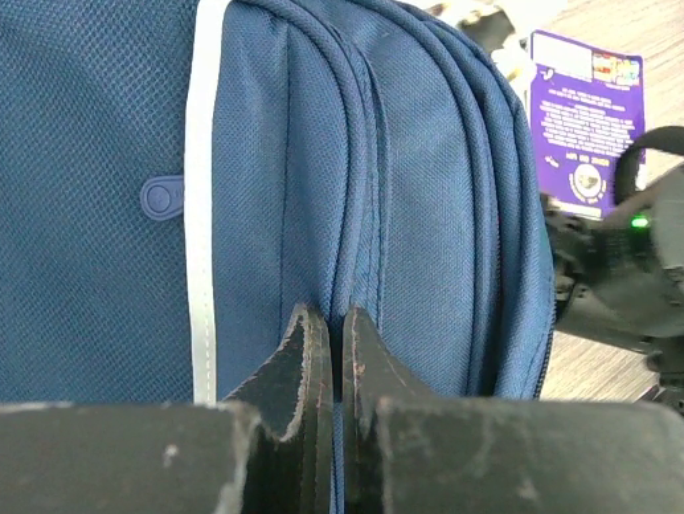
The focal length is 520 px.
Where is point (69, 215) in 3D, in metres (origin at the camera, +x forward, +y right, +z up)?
(0.148, -0.078, 0.012)

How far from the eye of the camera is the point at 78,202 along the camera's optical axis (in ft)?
0.483

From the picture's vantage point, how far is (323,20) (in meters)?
0.143

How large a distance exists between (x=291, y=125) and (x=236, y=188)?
0.023 meters

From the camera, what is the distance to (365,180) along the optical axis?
13.9 centimetres

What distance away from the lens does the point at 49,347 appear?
15.5cm

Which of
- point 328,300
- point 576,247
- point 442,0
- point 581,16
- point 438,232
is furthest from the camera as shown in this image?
point 581,16

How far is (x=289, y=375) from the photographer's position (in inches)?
3.58

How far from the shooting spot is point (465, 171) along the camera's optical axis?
15.7 centimetres

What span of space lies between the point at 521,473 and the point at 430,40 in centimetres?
14.9

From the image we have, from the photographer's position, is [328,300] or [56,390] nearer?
[328,300]

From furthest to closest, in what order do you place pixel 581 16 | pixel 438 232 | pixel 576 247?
pixel 581 16 → pixel 576 247 → pixel 438 232

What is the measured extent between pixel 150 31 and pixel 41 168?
0.050 m

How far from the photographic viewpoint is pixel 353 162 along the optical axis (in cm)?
13.7

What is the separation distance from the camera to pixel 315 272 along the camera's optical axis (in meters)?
0.138

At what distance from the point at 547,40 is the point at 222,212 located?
441 millimetres

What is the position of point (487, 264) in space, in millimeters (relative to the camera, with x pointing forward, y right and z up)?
(157, 44, -2)

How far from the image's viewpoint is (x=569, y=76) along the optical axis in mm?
479

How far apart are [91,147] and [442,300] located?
109 mm

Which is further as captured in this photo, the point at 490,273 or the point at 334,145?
the point at 490,273

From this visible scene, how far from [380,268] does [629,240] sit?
94 millimetres

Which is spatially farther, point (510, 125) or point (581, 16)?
point (581, 16)

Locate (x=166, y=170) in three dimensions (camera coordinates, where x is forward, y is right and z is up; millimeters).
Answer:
(146, -49, 24)
